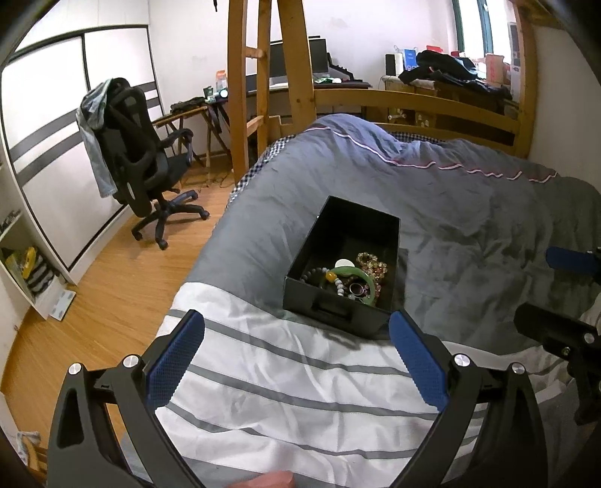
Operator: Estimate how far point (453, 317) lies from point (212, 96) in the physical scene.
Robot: I'd say 7.0ft.
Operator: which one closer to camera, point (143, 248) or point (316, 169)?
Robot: Looks like point (316, 169).
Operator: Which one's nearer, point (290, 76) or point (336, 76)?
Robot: Point (290, 76) is the nearer one.
